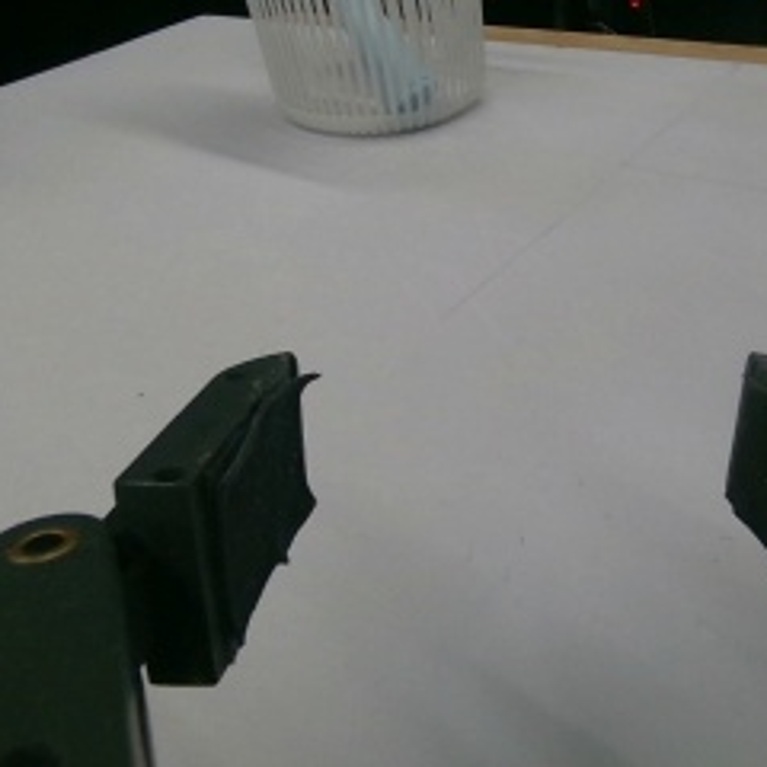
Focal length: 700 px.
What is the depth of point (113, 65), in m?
0.529
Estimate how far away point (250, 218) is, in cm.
31.0
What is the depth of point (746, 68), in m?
0.388
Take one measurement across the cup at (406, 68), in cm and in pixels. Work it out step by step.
True size ~ 11.7 cm
Edge pixels: (266, 68), (484, 68)
Size in the image = 484 - 266 = 218 px
